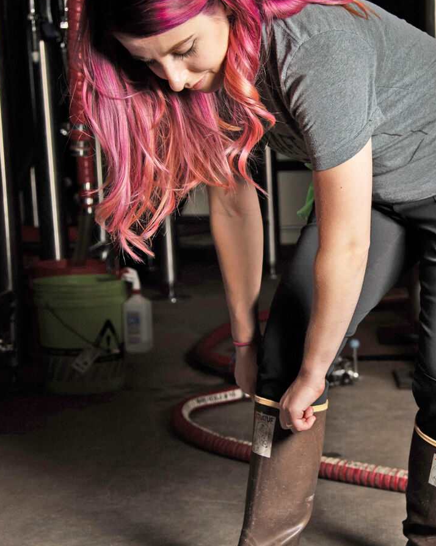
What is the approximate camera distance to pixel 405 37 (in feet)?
3.87

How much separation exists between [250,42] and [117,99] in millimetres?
259

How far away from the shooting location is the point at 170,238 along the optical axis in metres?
4.73

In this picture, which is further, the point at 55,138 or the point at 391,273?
the point at 55,138

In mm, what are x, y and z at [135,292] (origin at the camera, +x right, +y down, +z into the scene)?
(-374, 89, 3439)

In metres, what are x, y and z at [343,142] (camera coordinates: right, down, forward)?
(0.17, -0.17, 1.01)

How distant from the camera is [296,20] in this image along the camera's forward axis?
1.04m

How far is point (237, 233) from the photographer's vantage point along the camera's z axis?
1.38 m

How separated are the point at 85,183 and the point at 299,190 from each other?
11.0 ft

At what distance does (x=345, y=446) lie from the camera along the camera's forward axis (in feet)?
7.05

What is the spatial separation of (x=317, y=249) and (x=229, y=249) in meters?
0.26

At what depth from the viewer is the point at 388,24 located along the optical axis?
3.83ft

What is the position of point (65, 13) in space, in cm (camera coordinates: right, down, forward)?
(-61, -104, 309)

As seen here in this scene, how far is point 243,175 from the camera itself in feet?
4.05

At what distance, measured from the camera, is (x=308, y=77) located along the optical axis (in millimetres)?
1015

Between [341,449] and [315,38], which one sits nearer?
[315,38]

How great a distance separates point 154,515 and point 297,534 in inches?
20.6

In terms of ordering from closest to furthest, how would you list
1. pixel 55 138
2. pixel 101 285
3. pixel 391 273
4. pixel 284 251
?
pixel 391 273 < pixel 101 285 < pixel 55 138 < pixel 284 251

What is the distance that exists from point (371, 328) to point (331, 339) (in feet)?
8.68

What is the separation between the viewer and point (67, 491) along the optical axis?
188 cm

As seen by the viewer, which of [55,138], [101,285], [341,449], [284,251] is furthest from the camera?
[284,251]

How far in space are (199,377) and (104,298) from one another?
0.50 m

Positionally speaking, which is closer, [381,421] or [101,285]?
[381,421]
